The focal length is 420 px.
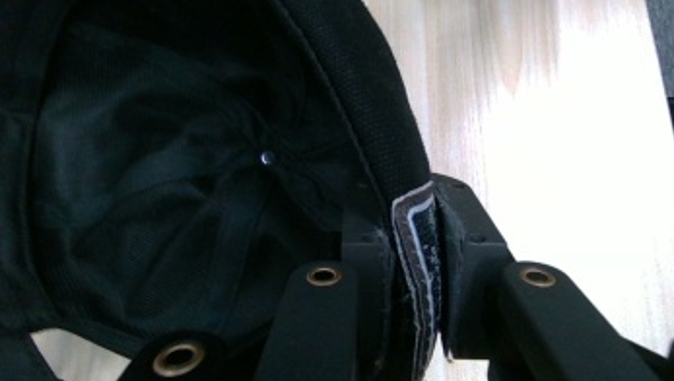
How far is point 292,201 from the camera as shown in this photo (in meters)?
0.194

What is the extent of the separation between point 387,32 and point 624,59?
11.3 cm

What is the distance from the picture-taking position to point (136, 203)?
0.196 meters

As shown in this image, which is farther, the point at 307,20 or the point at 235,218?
the point at 235,218

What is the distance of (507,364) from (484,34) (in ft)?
0.568

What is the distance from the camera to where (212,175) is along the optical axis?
0.198 m

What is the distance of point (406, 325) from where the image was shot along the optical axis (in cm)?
8.6

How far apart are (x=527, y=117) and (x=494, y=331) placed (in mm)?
139

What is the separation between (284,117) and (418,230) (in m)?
0.120

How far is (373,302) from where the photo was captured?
0.265 feet

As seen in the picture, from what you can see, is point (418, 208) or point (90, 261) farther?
point (90, 261)

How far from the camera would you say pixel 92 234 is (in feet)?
0.634

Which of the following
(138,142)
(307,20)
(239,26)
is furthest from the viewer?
(138,142)

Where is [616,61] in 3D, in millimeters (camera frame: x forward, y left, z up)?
(187, -131, 61)

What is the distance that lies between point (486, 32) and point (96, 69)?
0.178 m

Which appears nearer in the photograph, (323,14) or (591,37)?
(323,14)

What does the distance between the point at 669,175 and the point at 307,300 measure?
0.183 m

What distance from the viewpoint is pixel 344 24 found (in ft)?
0.253

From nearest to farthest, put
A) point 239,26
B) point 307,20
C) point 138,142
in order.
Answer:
point 307,20
point 239,26
point 138,142

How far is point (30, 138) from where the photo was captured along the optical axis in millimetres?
183

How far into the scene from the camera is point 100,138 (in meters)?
0.191

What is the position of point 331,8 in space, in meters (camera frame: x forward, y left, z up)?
(0.076, 0.001, 0.033)

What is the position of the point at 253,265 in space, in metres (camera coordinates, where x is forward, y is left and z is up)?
(0.191, 0.037, -0.033)
